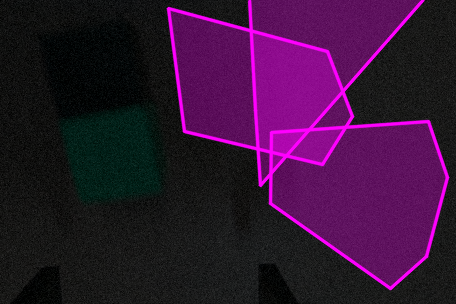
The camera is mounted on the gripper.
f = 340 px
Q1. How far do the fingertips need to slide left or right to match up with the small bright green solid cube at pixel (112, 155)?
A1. 1.7 cm left

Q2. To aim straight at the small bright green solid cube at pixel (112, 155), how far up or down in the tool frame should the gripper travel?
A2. 6.0 cm up

